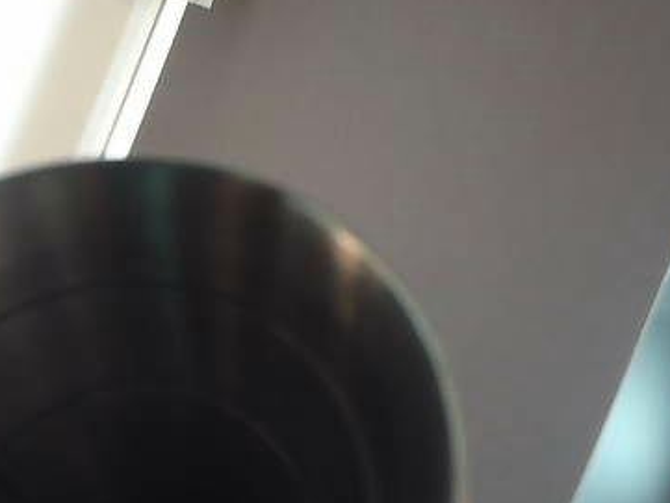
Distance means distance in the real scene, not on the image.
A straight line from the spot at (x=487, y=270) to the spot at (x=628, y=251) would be 7.2 centimetres long.
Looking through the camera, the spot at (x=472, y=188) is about 48.3 centimetres away.
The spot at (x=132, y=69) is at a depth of 55.2 centimetres.
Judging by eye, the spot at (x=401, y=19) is 50.0 centimetres from the camera.
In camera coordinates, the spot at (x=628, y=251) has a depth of 46.1 centimetres.
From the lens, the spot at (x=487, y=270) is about 47.8 centimetres away.
